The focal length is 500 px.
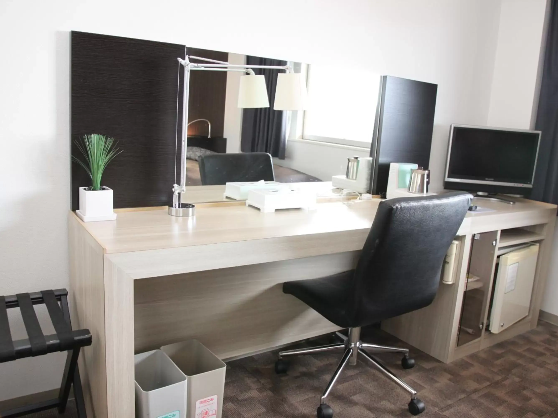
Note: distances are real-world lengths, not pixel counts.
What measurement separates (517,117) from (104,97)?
247cm

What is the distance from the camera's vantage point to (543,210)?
2759 mm

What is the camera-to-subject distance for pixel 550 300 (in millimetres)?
3105

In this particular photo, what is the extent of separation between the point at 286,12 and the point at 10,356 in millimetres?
1715

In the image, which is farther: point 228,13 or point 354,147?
point 354,147

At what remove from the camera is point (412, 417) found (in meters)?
2.02

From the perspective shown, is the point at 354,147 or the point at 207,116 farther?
the point at 354,147

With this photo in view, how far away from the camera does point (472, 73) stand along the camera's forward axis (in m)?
3.06

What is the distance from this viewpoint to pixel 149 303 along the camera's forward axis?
2.05 metres

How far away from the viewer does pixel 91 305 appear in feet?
5.31

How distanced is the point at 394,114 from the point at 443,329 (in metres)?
1.15

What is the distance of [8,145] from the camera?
1741 mm

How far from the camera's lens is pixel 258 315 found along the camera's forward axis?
94.2 inches

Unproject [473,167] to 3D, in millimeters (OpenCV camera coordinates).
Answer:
(1149, -246, 2936)

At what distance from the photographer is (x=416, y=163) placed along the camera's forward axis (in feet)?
9.30

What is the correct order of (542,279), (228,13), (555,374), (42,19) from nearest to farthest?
(42,19) < (228,13) < (555,374) < (542,279)

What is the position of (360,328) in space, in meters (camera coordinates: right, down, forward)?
(0.41, 0.60, 2.49)

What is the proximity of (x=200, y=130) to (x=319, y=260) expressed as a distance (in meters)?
0.90

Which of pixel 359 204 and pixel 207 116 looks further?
pixel 359 204

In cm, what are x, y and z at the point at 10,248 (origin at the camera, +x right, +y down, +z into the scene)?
(-97, 14, 182)

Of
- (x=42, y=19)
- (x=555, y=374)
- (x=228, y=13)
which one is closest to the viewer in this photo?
(x=42, y=19)

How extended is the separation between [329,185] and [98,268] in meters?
1.35

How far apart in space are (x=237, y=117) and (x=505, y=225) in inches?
58.1
